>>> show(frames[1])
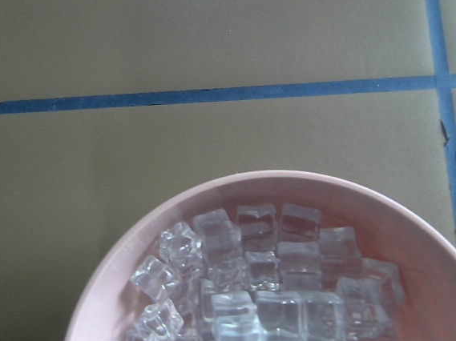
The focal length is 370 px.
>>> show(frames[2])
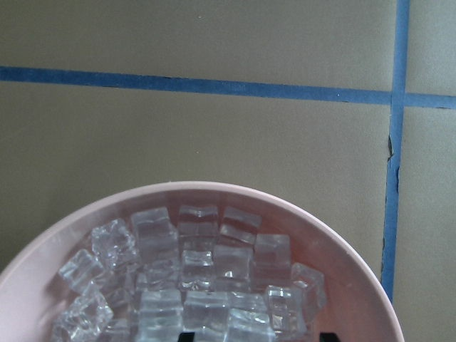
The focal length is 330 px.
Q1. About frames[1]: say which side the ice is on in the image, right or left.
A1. right

